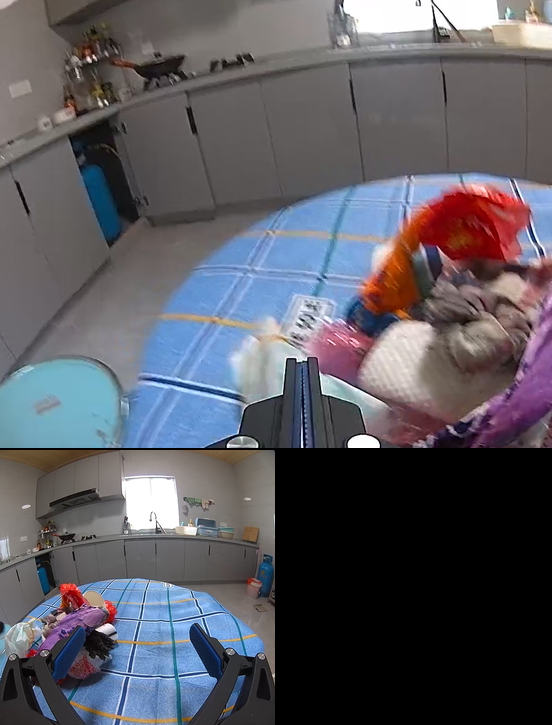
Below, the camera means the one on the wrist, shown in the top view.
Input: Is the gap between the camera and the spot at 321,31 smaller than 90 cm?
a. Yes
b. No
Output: b
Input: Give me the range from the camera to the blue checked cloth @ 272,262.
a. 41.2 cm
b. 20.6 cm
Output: a
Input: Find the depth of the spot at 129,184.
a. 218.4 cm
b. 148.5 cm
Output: a
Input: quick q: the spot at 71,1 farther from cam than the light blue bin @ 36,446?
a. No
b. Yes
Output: b
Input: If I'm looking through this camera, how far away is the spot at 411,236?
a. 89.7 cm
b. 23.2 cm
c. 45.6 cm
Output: b
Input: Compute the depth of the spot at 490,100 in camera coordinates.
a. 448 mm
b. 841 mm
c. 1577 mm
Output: c
